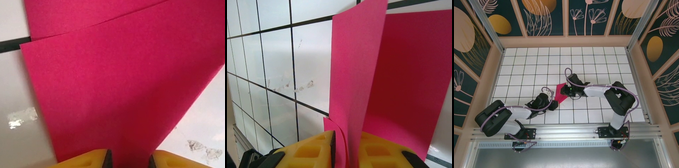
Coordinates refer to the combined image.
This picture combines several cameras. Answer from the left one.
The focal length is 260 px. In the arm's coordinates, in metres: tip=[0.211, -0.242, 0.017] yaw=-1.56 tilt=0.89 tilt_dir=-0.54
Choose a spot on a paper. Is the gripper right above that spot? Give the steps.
Paper: pixel (134, 71)
Spot straight below the gripper: (123, 160)
Gap right in the image ≈ 0.004 m
Gap up in the image ≈ 0.034 m
Image right, in the arm's axes = (cos(yaw), sin(yaw)) = (cos(-1.56), sin(-1.56)) = (0.011, -1.000)
Image up, in the arm's axes = (-sin(yaw), cos(yaw)) = (1.000, 0.011)
Move = gap right * image right + gap up * image up = 0.004 * (0.011, -1.000) + 0.034 * (1.000, 0.011) = (0.034, -0.004) m
New position = tip + move = (0.211, -0.242) + (0.034, -0.004) = (0.245, -0.246) m
Distance to move = sqrt(0.034^2 + (-0.004)^2) = 0.034 m
Lined up (within 0.02 m)? 0.034 >= 0.02, so no
